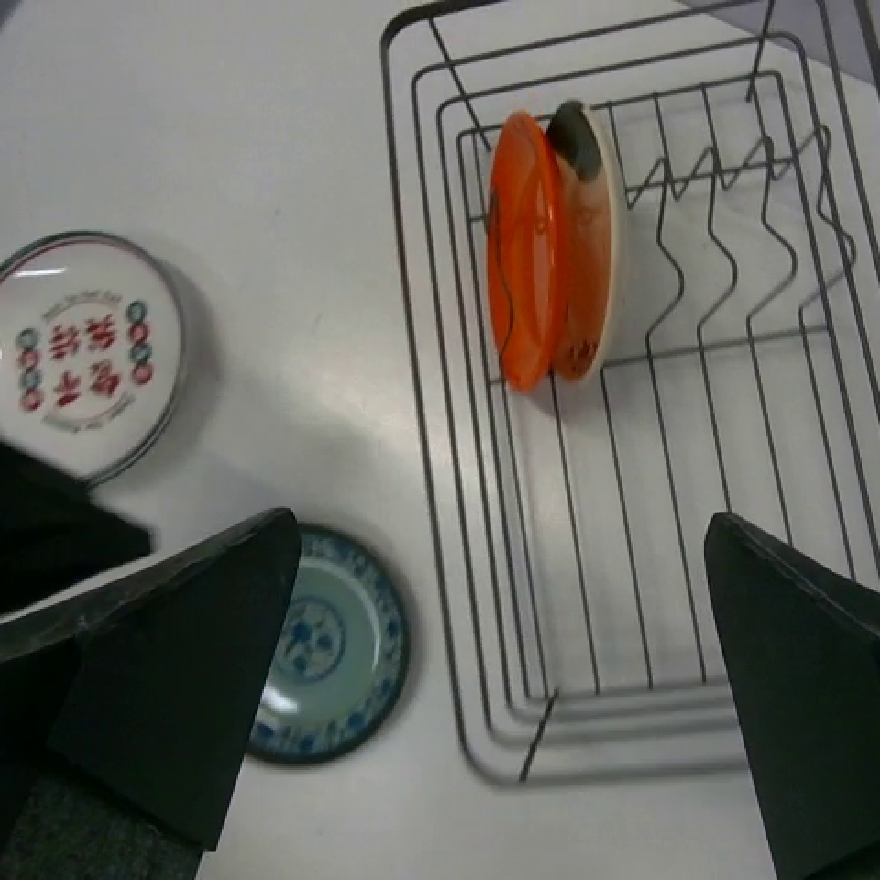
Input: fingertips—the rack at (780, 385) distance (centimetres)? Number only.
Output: 33.6
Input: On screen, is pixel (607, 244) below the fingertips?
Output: no
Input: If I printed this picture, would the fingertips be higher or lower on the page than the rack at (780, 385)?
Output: lower
